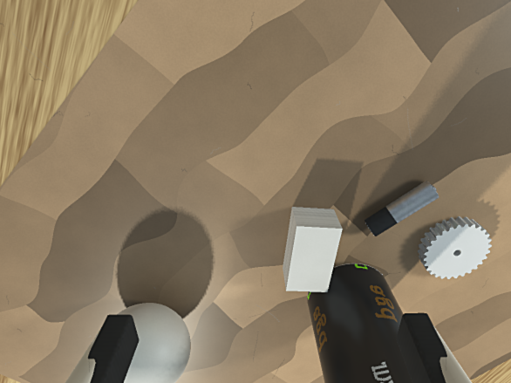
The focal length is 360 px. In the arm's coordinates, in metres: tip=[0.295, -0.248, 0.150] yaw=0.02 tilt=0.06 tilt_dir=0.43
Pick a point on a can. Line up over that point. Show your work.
Can: pixel (362, 346)
Where the gripper would land: (254, 145)
Gap right in the image: about 0.060 m
Gap up in the image: about -0.097 m
Image right, in the arm's axes = (cos(yaw), sin(yaw)) = (cos(0.02), sin(0.02)) = (1.000, 0.020)
Image up, in the arm's axes = (-sin(yaw), cos(yaw)) = (-0.020, 1.000)
Move = gap right * image right + gap up * image up = 0.060 * (1.000, 0.020) + (-0.097) * (-0.020, 1.000) = (0.062, -0.096) m
Target = tip + move = (0.295, -0.248) + (0.062, -0.096) = (0.357, -0.344) m
Length of the move = sqrt(0.062^2 + (-0.096)^2) = 0.114 m
Already lined up (within 0.02 m)? 0.114 >= 0.02, so no
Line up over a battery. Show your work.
Battery: pixel (402, 208)
Where the gripper would land: (254, 145)
Gap right in the image: about 0.099 m
Gap up in the image: about -0.042 m
Image right, in the arm's axes = (cos(yaw), sin(yaw)) = (cos(0.02), sin(0.02)) = (1.000, 0.020)
Image up, in the arm's axes = (-sin(yaw), cos(yaw)) = (-0.020, 1.000)
Move = gap right * image right + gap up * image up = 0.099 * (1.000, 0.020) + (-0.042) * (-0.020, 1.000) = (0.100, -0.040) m
Target = tip + move = (0.295, -0.248) + (0.100, -0.040) = (0.395, -0.288) m
Length of the move = sqrt(0.100^2 + (-0.040)^2) = 0.108 m
Already lined up (within 0.02 m)? 0.108 >= 0.02, so no
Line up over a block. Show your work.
Block: pixel (310, 249)
Where the gripper would land: (254, 145)
Gap right in the image: about 0.036 m
Gap up in the image: about -0.064 m
Image right, in the arm's axes = (cos(yaw), sin(yaw)) = (cos(0.02), sin(0.02)) = (1.000, 0.020)
Image up, in the arm's axes = (-sin(yaw), cos(yaw)) = (-0.020, 1.000)
Move = gap right * image right + gap up * image up = 0.036 * (1.000, 0.020) + (-0.064) * (-0.020, 1.000) = (0.037, -0.063) m
Target = tip + move = (0.295, -0.248) + (0.037, -0.063) = (0.332, -0.311) m
Length of the move = sqrt(0.037^2 + (-0.063)^2) = 0.073 m
Already lined up (within 0.02 m)? 0.073 >= 0.02, so no
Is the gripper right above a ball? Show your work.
Ball: pixel (156, 351)
Where the gripper would land: (254, 145)
Gap right in the image: about -0.069 m
Gap up in the image: about -0.124 m
Image right, in the arm's axes = (cos(yaw), sin(yaw)) = (cos(0.02), sin(0.02)) = (1.000, 0.020)
Image up, in the arm's axes = (-sin(yaw), cos(yaw)) = (-0.020, 1.000)
Move = gap right * image right + gap up * image up = -0.069 * (1.000, 0.020) + (-0.124) * (-0.020, 1.000) = (-0.067, -0.125) m
Target = tip + move = (0.295, -0.248) + (-0.067, -0.125) = (0.228, -0.373) m
Length of the move = sqrt((-0.067)^2 + (-0.125)^2) = 0.142 m
Lined up (within 0.02 m)? 0.142 >= 0.02, so no
